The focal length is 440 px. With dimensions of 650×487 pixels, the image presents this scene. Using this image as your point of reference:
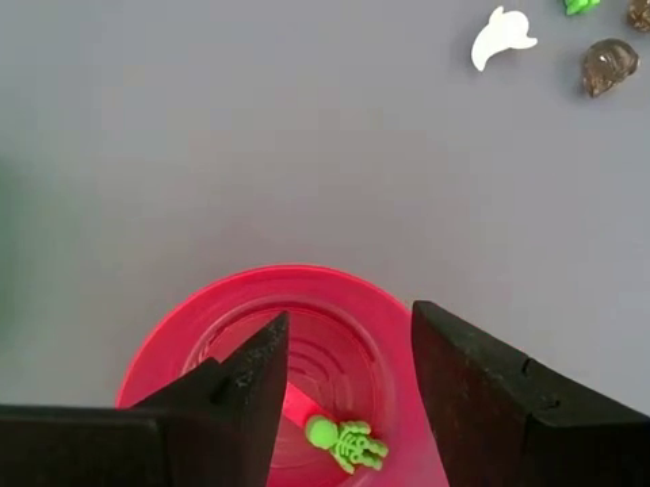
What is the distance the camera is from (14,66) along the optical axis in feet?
0.586

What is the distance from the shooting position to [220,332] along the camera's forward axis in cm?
18.1

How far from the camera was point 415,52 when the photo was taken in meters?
0.205

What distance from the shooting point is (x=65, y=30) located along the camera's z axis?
0.598 feet

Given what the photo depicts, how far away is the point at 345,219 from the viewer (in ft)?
0.645

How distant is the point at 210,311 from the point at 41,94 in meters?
0.118

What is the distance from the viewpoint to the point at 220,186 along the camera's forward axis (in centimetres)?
18.9

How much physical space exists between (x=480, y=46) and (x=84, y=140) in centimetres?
17.9

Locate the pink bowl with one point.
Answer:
(168, 372)

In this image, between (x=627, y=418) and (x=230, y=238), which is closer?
(x=627, y=418)

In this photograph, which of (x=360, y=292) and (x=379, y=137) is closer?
(x=360, y=292)

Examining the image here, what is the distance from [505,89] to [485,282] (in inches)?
3.57

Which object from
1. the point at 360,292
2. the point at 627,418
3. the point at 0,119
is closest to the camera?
the point at 627,418

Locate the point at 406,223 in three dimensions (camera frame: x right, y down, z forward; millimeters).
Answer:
(37, -9, 201)

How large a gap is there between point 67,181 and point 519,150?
203 mm

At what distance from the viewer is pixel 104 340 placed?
0.179m

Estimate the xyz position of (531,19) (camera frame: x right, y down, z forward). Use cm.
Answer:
(9.8, -10.7, 21.4)

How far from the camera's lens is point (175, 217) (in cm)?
18.6
